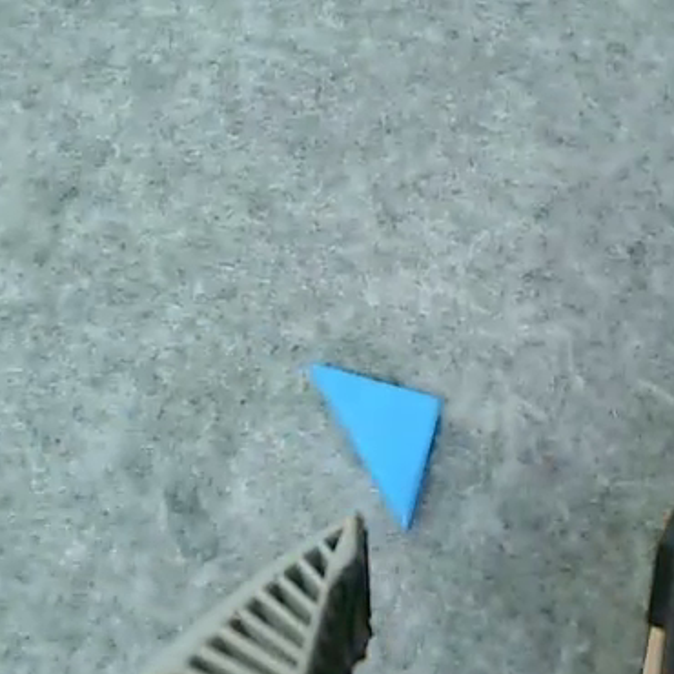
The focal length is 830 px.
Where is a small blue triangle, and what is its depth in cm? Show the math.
Pixel: (383, 438)
Endpoints: (356, 449), (440, 398)
Size in the image = √((440 - 356)² + (449 - 398)²) = 98 px
True size ≈ 2.4 cm
Distance = focal length × true size / size in the image = 830 × 2.4 / 98 = 20.3 cm
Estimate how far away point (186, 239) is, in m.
0.212
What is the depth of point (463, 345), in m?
0.211
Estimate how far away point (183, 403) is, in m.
0.199
